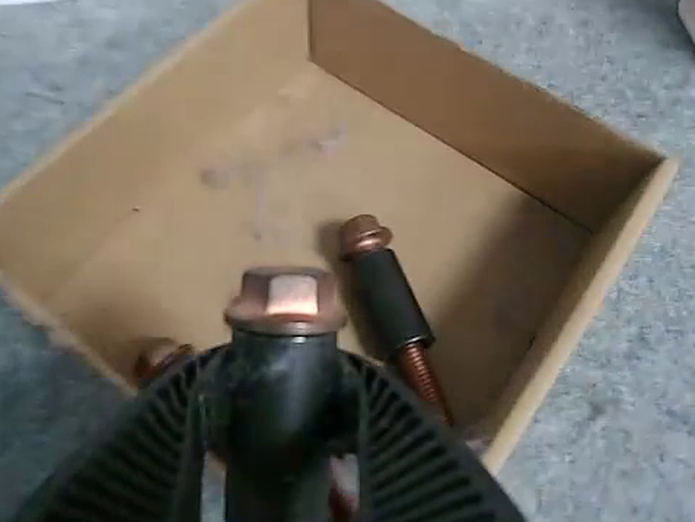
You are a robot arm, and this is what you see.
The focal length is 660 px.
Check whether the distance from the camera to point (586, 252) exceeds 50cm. no
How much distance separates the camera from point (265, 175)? Close to 26.4cm.
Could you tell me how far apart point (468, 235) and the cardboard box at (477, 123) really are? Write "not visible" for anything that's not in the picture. The distance is about 4.5cm.
